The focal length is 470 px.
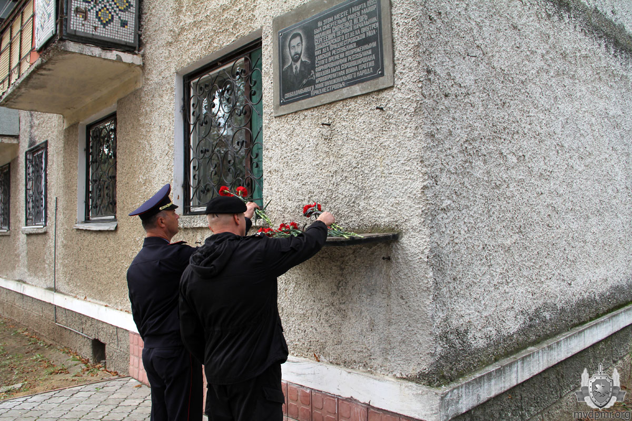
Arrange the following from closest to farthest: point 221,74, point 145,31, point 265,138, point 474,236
point 474,236 → point 265,138 → point 221,74 → point 145,31

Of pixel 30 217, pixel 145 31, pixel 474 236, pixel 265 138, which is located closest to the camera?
pixel 474 236

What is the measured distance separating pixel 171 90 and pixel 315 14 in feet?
6.45

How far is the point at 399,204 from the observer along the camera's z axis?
2631mm

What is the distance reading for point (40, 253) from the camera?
7438 millimetres

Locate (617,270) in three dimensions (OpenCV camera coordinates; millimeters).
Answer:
(2821, 559, 4355)

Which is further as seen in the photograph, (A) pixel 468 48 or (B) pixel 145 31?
(B) pixel 145 31

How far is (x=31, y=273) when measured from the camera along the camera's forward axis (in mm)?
7789

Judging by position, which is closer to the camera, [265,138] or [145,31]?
[265,138]

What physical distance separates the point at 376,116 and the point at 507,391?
191 cm

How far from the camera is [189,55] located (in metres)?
4.32

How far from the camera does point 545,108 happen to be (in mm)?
3602

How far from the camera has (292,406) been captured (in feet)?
10.5

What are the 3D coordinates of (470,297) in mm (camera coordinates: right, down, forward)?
(913, 513, 2758)

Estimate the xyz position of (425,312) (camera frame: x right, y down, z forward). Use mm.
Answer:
(591, 549, 2506)

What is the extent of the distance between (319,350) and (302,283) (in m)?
0.45

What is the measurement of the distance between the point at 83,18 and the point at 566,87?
15.6ft

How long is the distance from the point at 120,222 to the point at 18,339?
3.97m

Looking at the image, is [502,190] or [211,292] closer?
[211,292]

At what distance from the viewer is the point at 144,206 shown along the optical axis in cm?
308

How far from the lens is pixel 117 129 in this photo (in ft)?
17.6

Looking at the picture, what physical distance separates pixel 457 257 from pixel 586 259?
1.90 m

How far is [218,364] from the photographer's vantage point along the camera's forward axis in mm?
2361
